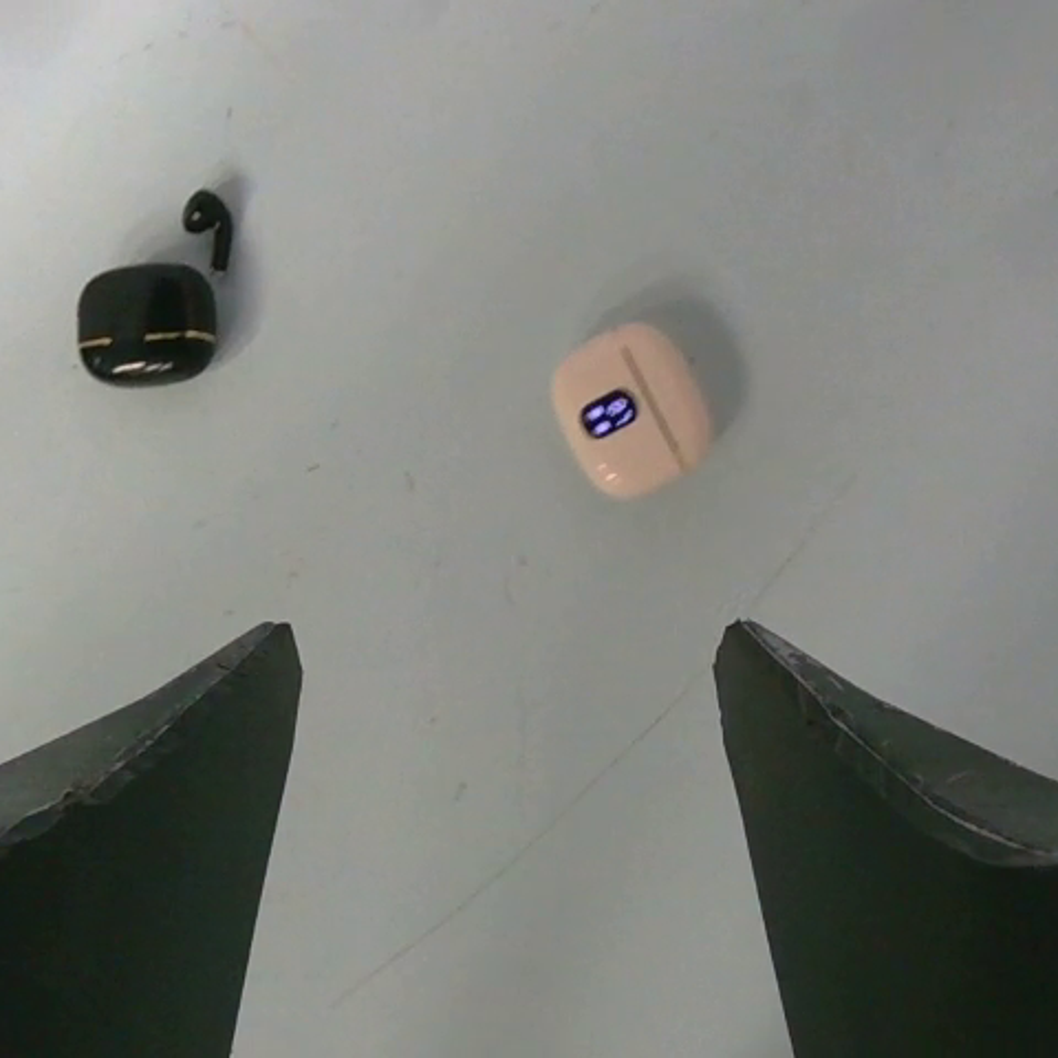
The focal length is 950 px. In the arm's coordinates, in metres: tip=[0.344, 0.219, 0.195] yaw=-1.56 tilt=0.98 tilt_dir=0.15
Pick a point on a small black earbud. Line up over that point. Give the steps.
Small black earbud: pixel (208, 214)
Spot straight below the gripper: (619, 625)
Error right in the image ≈ -0.150 m
Error up in the image ≈ 0.152 m
Image right, in the arm's axes = (cos(yaw), sin(yaw)) = (cos(-1.56), sin(-1.56)) = (0.011, -1.000)
Image up, in the arm's axes = (-sin(yaw), cos(yaw)) = (1.000, 0.011)
Move = error right × image right + error up × image up = -0.150 × (0.011, -1.000) + 0.152 × (1.000, 0.011) = (0.150, 0.152) m
Target = tip + move = (0.344, 0.219) + (0.150, 0.152) = (0.494, 0.371) m
Length of the move = √(0.150² + 0.152²) = 0.214 m
Lined up to begin with (within 0.02 m)? 0.214 ≥ 0.02, so no
